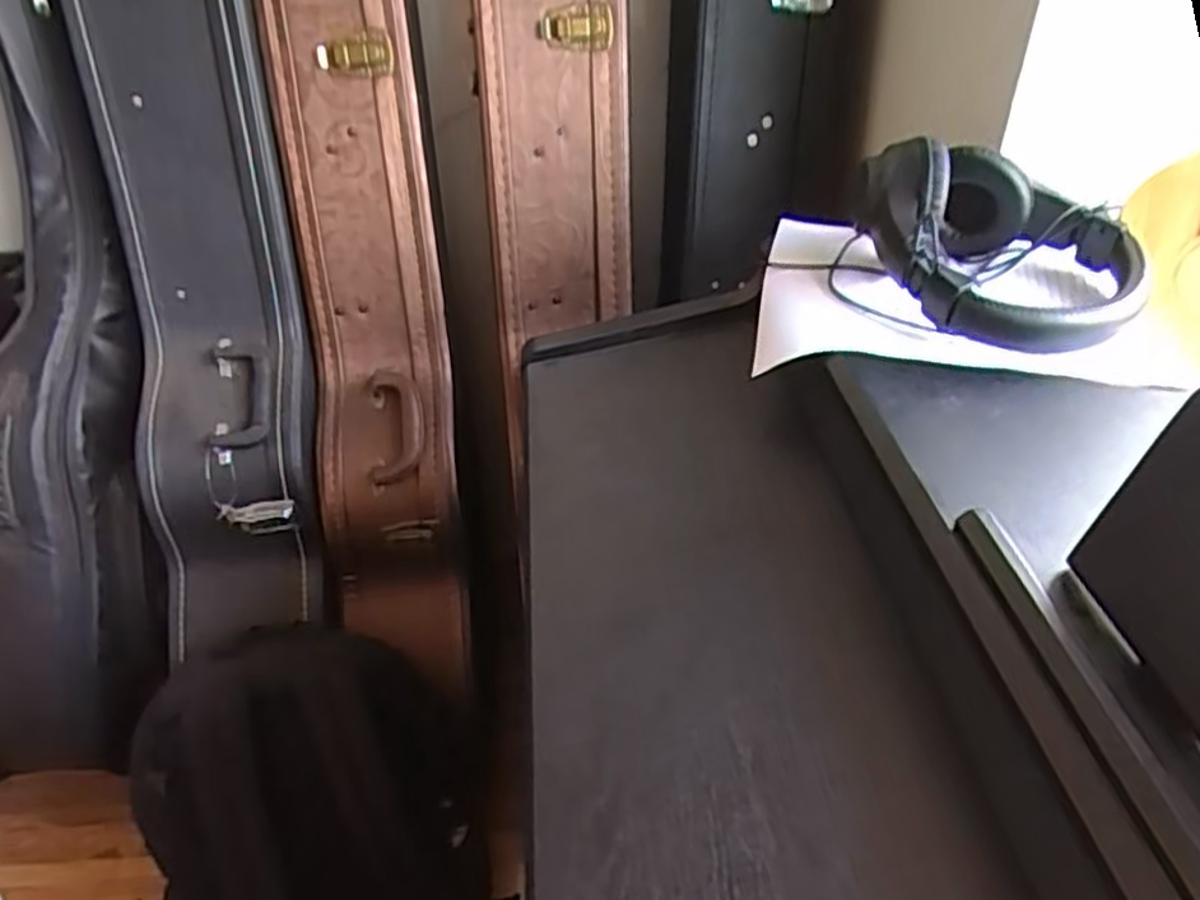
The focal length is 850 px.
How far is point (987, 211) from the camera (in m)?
0.542
